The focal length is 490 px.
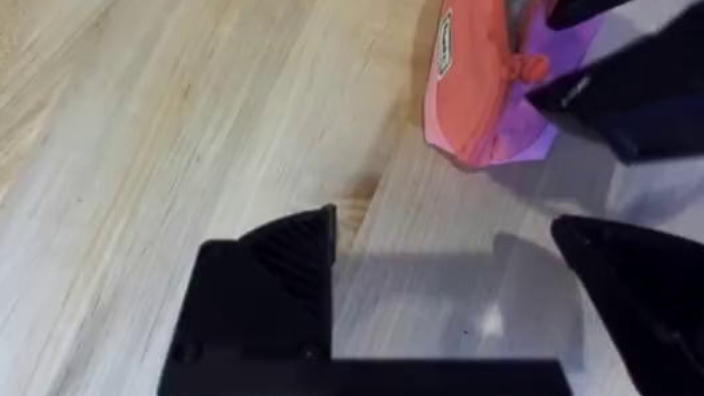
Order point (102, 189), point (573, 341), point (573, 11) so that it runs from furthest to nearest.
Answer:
point (102, 189) → point (573, 341) → point (573, 11)

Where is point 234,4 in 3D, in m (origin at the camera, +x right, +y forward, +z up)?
(-0.083, 0.342, 0.137)

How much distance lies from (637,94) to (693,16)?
1.13 inches

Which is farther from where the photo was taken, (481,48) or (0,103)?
(0,103)

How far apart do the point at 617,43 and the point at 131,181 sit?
33.5 cm

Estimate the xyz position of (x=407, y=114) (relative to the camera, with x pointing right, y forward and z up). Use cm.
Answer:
(3.6, 32.2, 5.5)

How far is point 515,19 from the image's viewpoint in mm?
244

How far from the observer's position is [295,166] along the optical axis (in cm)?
31.7

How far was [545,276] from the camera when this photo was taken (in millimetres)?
298

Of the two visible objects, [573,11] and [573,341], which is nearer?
[573,11]

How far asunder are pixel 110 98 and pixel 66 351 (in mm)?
167

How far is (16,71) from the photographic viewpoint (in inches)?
13.30

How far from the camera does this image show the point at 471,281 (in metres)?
0.299

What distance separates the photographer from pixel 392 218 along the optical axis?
1.010ft

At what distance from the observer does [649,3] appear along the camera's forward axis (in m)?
0.332

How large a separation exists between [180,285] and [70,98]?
0.509 feet

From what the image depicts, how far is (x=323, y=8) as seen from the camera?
339mm

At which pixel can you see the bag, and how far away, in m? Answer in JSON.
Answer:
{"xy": [481, 79], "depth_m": 0.256}
